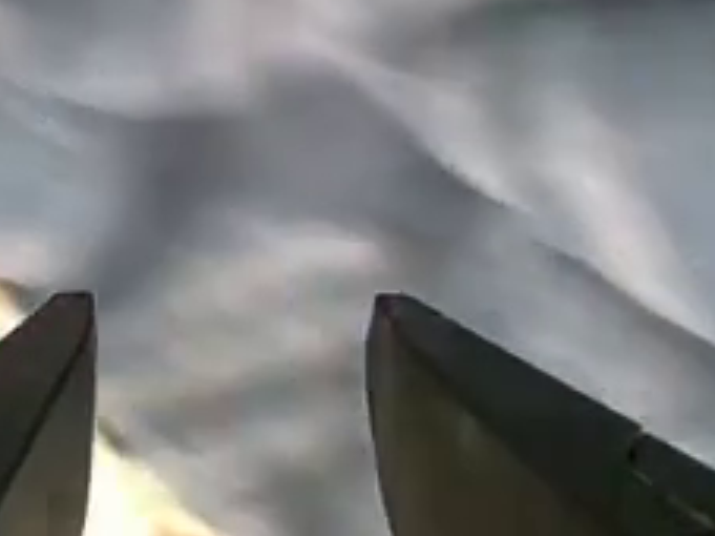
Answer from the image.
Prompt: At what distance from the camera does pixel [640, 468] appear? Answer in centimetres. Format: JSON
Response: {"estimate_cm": 7.4}

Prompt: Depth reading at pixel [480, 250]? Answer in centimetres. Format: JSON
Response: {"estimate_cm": 22.6}

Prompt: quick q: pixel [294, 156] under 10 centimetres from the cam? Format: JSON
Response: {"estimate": false}

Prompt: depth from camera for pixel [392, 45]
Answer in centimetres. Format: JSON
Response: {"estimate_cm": 21.0}

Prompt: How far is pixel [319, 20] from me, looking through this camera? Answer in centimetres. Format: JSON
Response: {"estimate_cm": 20.9}

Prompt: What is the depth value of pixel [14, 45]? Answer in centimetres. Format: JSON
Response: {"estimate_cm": 20.6}

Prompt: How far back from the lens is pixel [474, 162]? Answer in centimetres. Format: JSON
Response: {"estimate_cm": 22.0}

